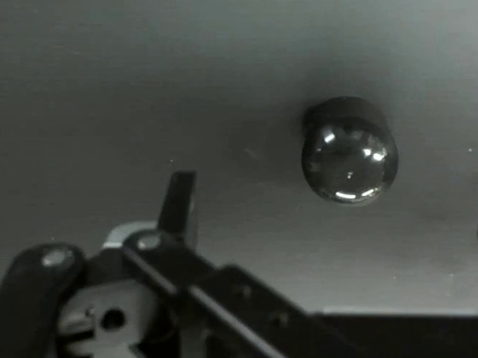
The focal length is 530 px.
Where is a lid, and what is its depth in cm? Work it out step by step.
Location: (348, 163)
Endpoints: (302, 150), (397, 150)
Size in pixels = 397 - 302 = 95 px
Actual size ≈ 4.8 cm
Depth = focal length · actual size / size in pixels = 530 · 4.8 / 95 = 26.8 cm
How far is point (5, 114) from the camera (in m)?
0.35
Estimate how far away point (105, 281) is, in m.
0.11
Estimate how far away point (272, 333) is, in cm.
8.2
